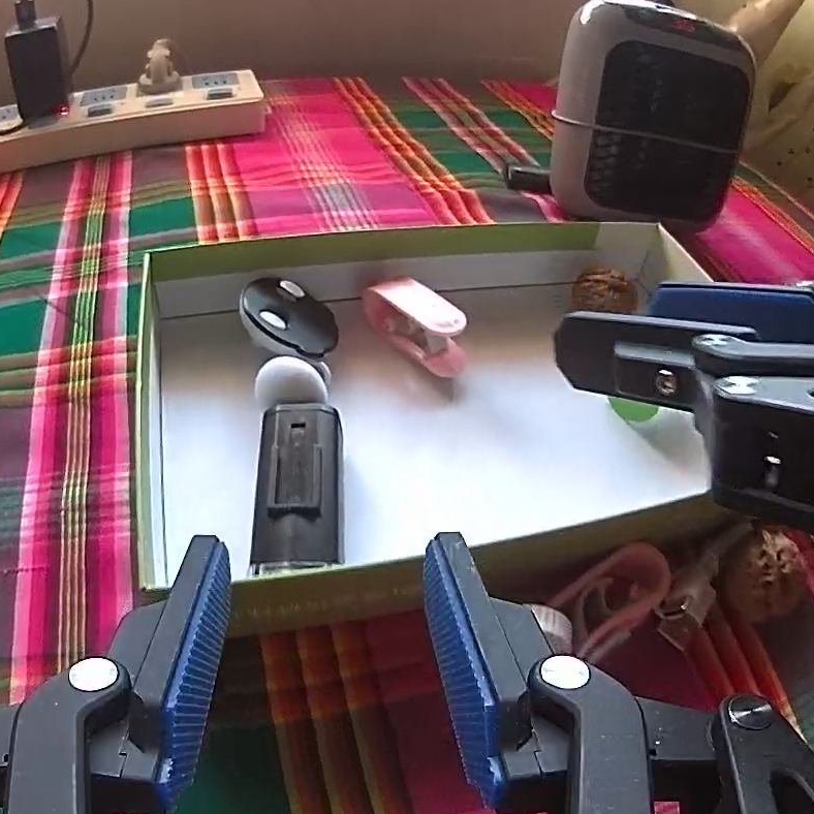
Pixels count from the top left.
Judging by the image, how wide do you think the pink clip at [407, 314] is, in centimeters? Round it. about 3 cm
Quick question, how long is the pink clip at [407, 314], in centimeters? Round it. about 5 cm
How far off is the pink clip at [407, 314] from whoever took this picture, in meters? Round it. about 0.23 m
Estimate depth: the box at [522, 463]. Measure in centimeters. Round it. about 21 cm
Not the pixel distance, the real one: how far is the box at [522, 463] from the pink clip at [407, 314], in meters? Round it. about 0.07 m
